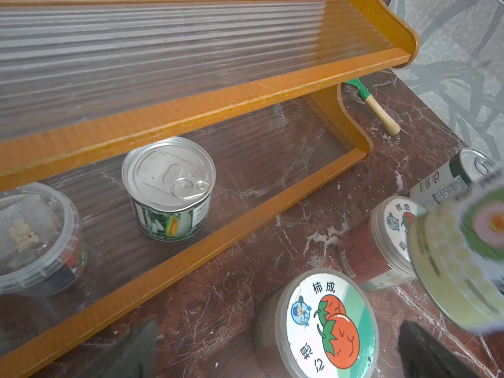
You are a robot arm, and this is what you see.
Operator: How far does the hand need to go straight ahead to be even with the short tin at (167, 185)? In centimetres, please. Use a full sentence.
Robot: The remaining forward travel before the fingers are even with the short tin at (167, 185) is 13.0 centimetres.
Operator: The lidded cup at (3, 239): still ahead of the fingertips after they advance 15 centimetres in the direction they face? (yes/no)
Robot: No
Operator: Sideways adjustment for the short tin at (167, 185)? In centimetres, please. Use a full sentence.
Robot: To be in line with the short tin at (167, 185), the fingertips should slide 9.1 centimetres to the left.
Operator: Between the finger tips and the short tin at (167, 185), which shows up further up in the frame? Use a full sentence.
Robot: In the frame, the short tin at (167, 185) appears further up.
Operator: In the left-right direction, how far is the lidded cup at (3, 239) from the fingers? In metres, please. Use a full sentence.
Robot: Relative to the jaws, the side-to-side position of the lidded cup at (3, 239) is 0.172 metres to the left.
